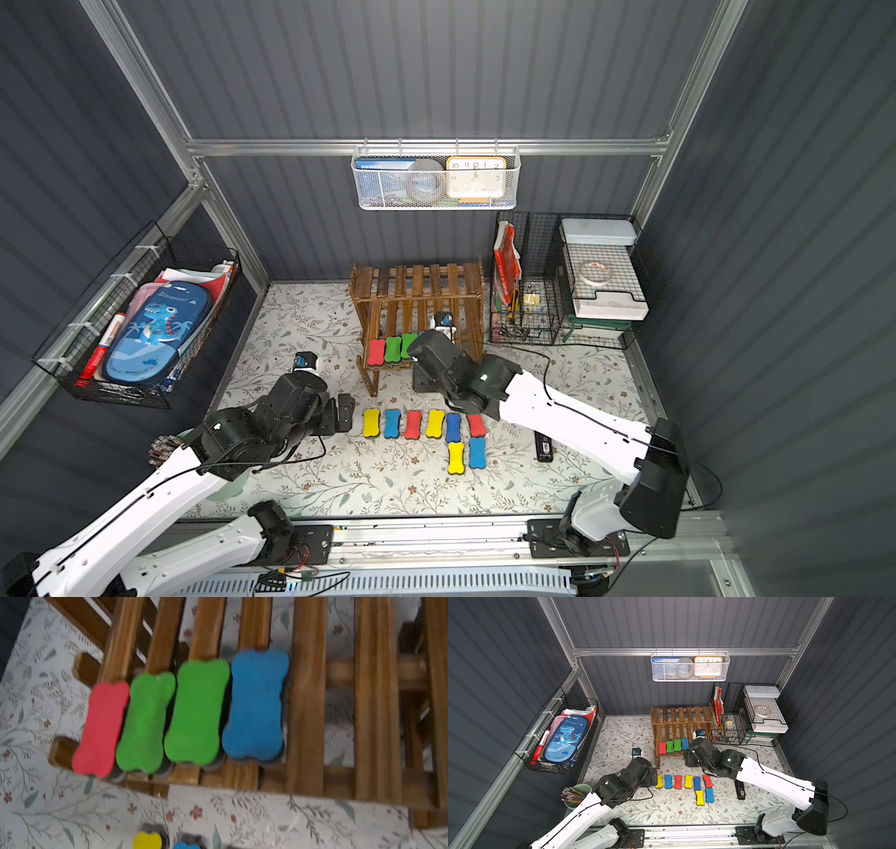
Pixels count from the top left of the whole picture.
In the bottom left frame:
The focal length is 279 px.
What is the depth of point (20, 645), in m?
0.567
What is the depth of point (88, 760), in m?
0.208
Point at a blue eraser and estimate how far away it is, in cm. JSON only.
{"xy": [255, 705], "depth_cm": 17.9}
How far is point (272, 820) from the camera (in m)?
0.324
